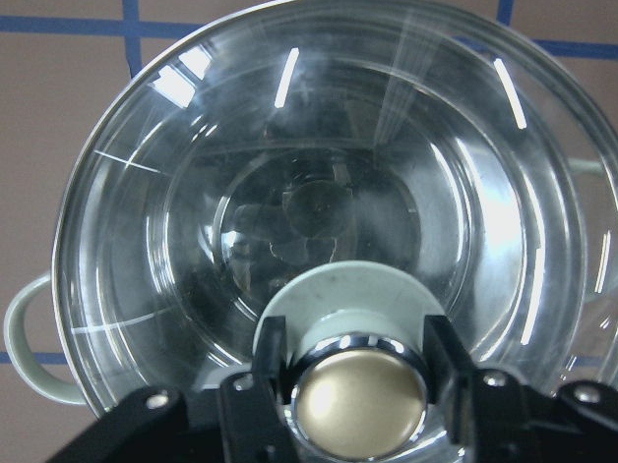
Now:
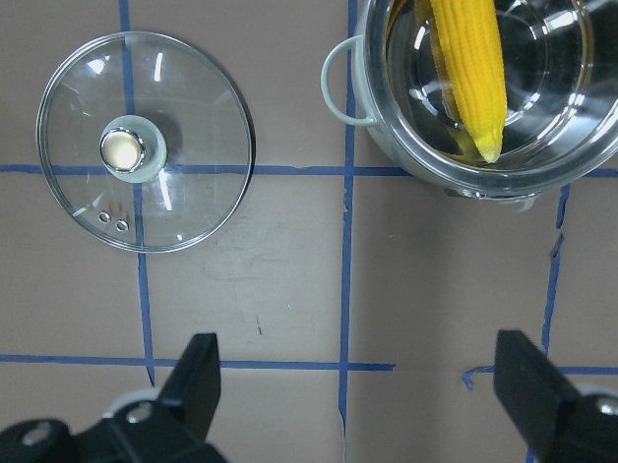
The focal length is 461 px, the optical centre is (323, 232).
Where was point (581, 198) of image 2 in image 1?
hidden
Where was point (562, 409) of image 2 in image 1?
on the gripper
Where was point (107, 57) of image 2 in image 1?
out of view
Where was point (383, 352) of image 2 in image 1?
out of view
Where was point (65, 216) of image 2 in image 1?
out of view
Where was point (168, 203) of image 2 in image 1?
out of view
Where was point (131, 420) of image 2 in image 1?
on the gripper
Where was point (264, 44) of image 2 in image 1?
[7, 188]
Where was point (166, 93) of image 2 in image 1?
out of view
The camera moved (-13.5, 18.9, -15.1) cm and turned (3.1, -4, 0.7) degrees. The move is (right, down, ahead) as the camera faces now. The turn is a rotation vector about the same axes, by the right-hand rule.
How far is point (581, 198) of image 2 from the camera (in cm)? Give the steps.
Same point in image 1: hidden, so can't triangulate
Depth ≈ 51.4 cm
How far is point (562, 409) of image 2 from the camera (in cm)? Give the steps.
Same point in image 1: it moves with the camera, so can't triangulate
Depth ≈ 10.7 cm
